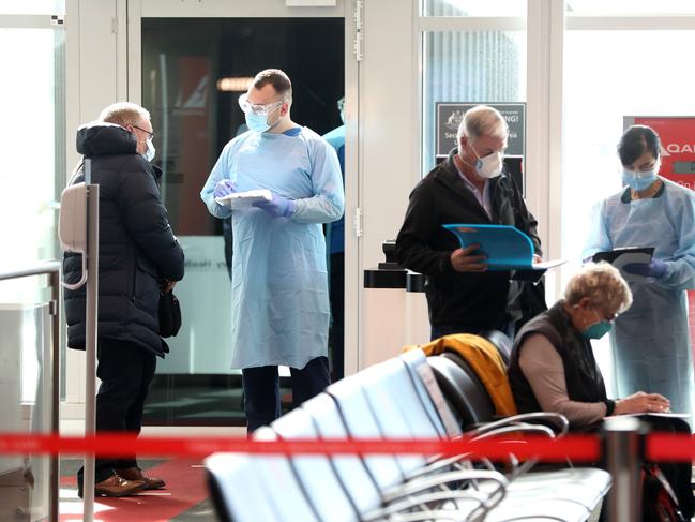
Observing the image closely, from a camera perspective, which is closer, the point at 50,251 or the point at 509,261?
the point at 509,261

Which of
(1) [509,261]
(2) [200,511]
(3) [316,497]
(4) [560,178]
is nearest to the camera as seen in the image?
(3) [316,497]

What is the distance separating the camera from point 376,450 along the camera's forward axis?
15.8 feet

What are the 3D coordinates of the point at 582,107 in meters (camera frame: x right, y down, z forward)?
(1.34, -0.87, 14.72)

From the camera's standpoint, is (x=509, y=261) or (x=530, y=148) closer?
(x=509, y=261)

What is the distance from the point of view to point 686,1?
14664mm

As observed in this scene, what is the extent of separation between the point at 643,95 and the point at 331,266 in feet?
6.80

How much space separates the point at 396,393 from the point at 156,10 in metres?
7.67

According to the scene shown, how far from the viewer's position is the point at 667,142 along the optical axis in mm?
14478

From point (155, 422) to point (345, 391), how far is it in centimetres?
867

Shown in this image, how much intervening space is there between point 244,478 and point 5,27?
1079cm

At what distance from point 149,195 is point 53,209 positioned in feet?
13.3

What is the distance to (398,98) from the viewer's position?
14836 millimetres

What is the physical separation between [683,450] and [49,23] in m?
11.2

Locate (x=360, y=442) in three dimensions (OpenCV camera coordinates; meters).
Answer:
(0.02, 0.35, 4.93)

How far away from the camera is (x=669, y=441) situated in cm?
429

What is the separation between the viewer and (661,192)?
12.0m

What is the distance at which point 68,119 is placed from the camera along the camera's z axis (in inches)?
597

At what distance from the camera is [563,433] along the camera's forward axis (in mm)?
8223

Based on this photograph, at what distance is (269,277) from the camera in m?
12.5

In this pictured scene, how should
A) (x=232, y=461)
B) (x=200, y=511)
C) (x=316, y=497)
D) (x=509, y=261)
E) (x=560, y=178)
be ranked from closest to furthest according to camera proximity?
(x=232, y=461) < (x=316, y=497) < (x=509, y=261) < (x=200, y=511) < (x=560, y=178)

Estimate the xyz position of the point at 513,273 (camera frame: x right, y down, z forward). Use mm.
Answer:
(616, 48, 9561)
